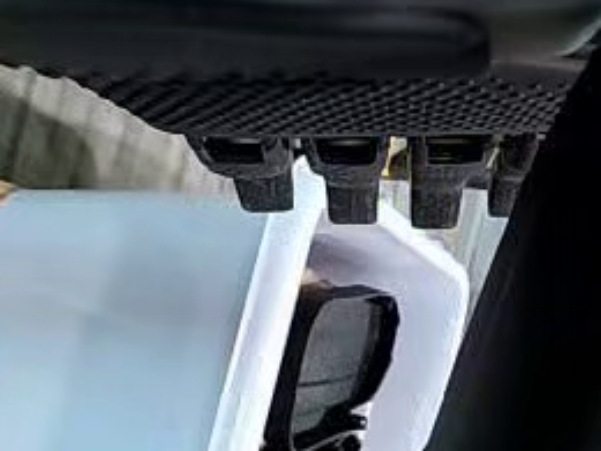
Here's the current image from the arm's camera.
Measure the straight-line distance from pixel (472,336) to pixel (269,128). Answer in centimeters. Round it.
4 centimeters
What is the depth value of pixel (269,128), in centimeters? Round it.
10 centimeters
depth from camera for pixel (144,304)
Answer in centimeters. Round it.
46 centimeters
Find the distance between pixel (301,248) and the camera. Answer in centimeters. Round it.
40 centimeters
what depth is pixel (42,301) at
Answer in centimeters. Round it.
52 centimeters
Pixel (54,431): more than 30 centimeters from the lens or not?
yes
